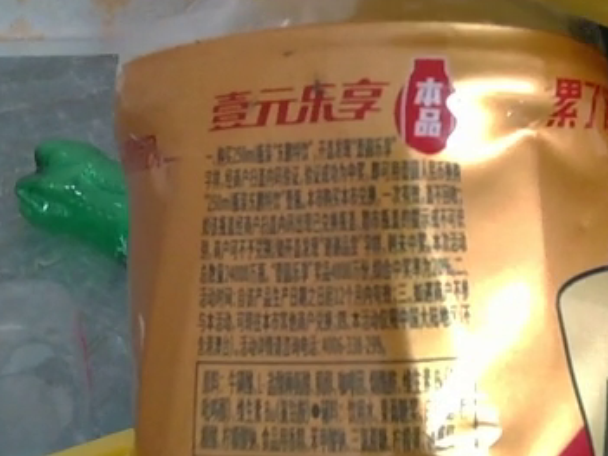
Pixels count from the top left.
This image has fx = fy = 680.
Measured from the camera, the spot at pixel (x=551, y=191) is 6.0 cm away.
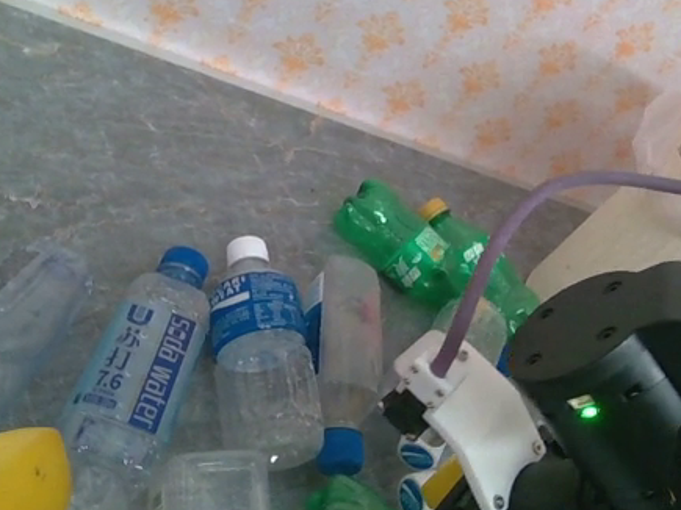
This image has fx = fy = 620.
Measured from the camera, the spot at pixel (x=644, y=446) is 18.7 cm away.
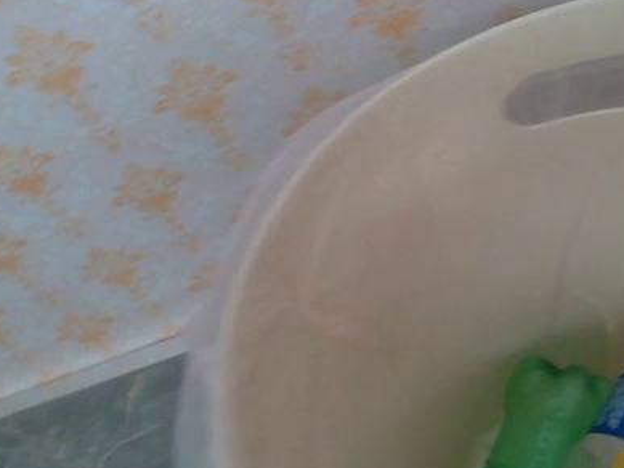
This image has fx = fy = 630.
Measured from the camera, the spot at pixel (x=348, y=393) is 27.9 cm away.
